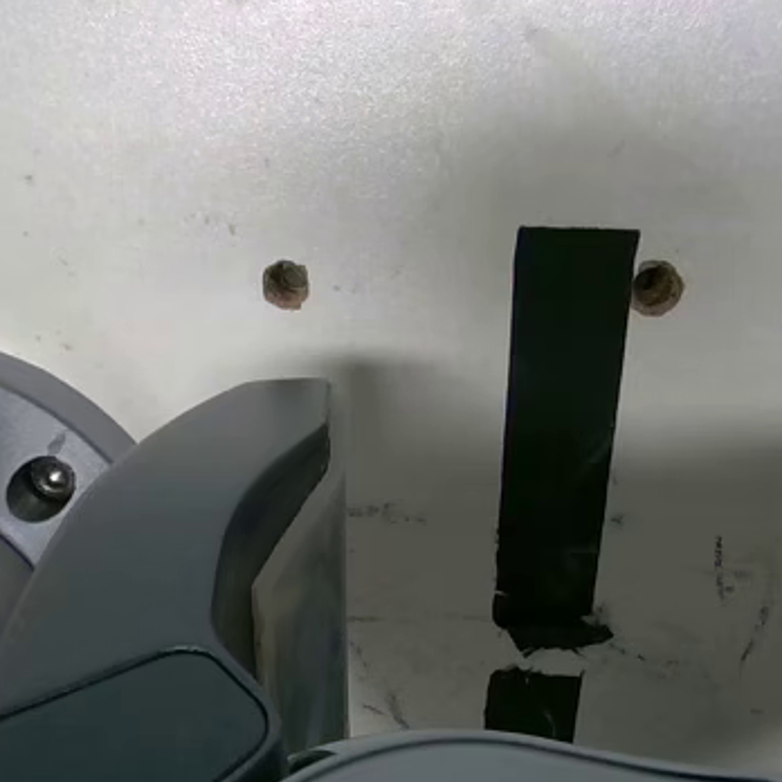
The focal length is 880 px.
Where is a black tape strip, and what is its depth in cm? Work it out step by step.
Location: (571, 273)
Edge pixels: (506, 437), (611, 444)
Size in the image = √((611 - 506)² + (444 - 437)²) = 105 px
Physical size ≈ 1.9 cm
Distance from the camera = focal length · physical size / size in the image = 880 · 1.9 / 105 = 15.9 cm
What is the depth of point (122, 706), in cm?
7.1
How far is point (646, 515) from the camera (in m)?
0.17
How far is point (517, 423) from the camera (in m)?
0.17
